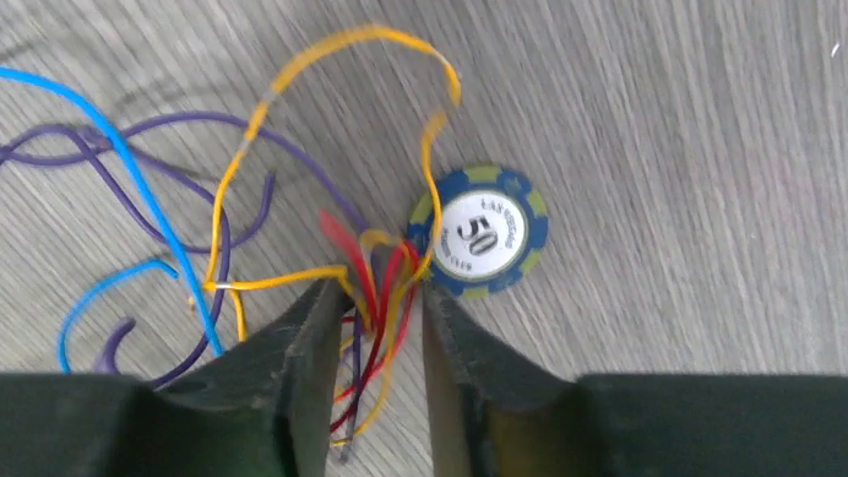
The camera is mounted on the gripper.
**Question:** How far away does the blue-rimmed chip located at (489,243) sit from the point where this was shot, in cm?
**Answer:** 15.1 centimeters

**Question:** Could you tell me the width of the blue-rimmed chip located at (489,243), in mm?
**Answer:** 31 millimeters

